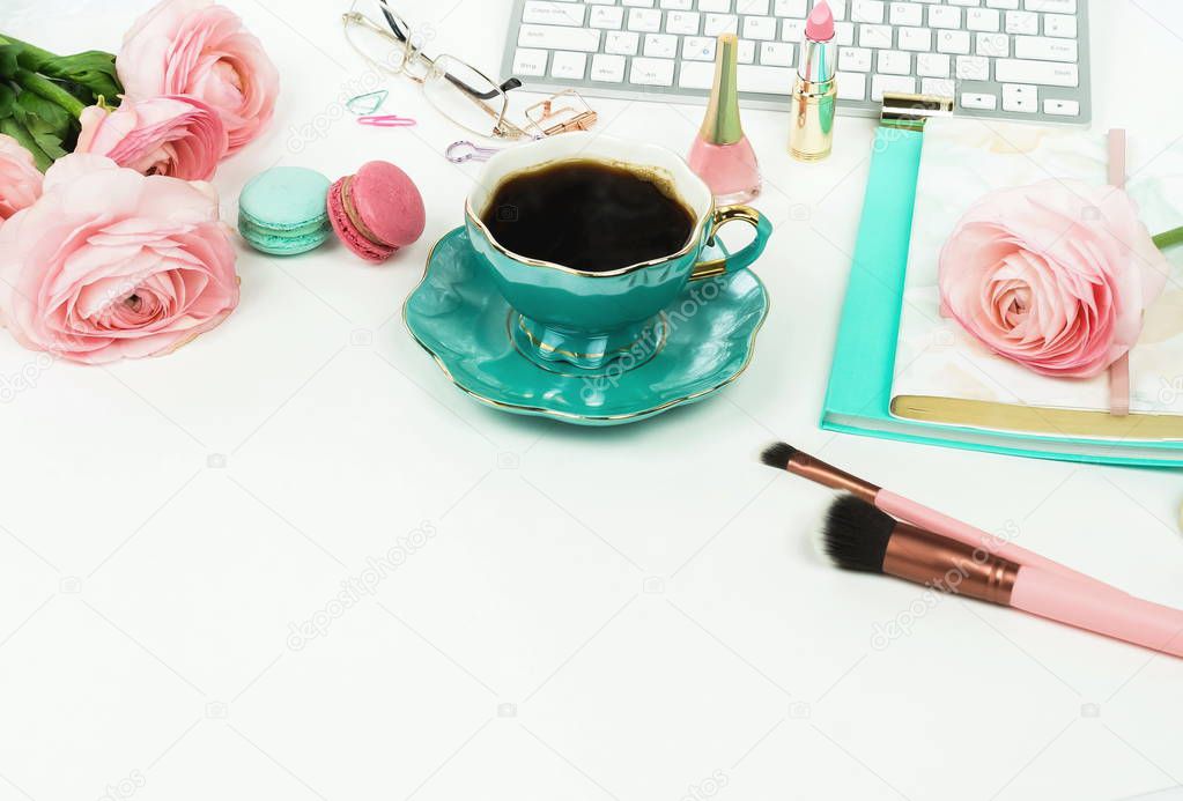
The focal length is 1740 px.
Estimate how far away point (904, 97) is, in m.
0.81
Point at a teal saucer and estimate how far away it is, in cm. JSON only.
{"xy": [572, 391], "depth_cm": 68.3}
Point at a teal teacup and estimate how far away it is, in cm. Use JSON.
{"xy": [596, 296], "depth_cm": 66.0}
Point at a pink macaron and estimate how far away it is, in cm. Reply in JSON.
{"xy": [376, 210], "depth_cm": 73.7}
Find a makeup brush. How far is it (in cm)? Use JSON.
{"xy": [914, 510], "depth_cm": 64.6}
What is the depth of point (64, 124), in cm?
76.7
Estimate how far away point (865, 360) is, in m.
0.71
